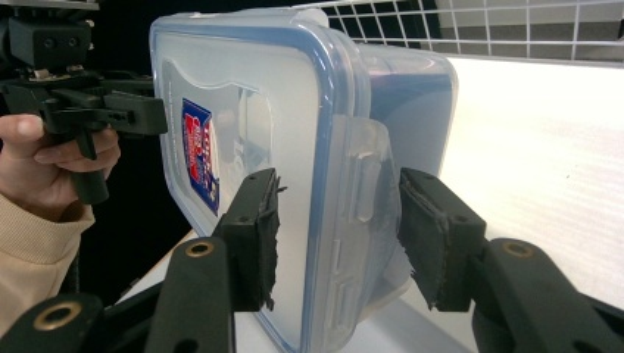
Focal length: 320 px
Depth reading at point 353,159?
~3.4 in
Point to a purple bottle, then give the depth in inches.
not in view
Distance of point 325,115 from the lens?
~3.3 in
